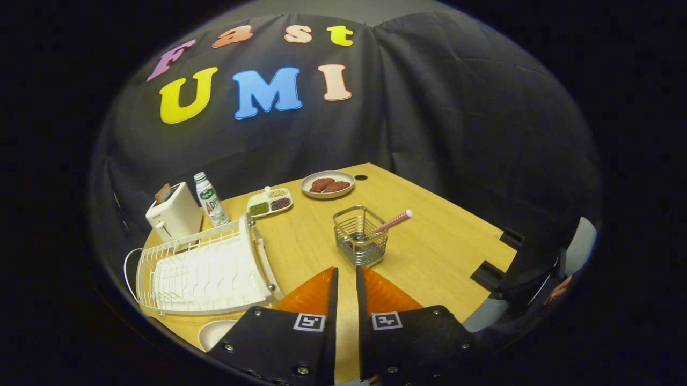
### Depth of the bottle at [210, 198] from the viewer?
37.4 centimetres

### Is the little divided tray at [270, 202] more than 40 centimetres from where the picture was taken? True or false?
True

### What's the range from the camera to the table at [429, 246]?
34.5 centimetres

### how about the dish rack at [206, 268], is it farther than 20 centimetres from the camera
True or false?
True

### quick check: pixel [209, 208] or pixel [306, 158] closer to cam?
Pixel [209, 208]

### Pixel [437, 224] or pixel [335, 195]: which one is farther away from the camera?
Pixel [335, 195]

### Looking at this photo, what's the depth of pixel [427, 271]?
28.9 centimetres

